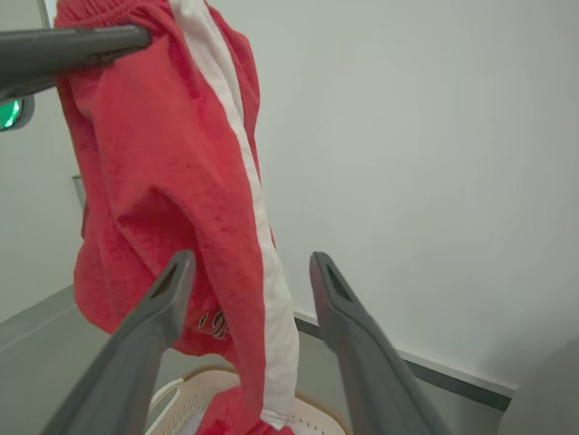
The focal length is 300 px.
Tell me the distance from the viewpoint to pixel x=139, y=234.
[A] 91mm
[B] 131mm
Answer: [B] 131mm
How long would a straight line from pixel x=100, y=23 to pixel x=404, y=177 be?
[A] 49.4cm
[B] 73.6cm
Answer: [A] 49.4cm
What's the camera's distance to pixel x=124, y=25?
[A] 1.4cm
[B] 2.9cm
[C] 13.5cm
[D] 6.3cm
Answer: [C] 13.5cm
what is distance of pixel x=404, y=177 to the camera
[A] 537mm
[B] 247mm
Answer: [A] 537mm
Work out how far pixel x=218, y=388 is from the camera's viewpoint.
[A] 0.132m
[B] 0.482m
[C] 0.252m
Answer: [B] 0.482m
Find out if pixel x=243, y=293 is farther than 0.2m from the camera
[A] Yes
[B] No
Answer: [B] No
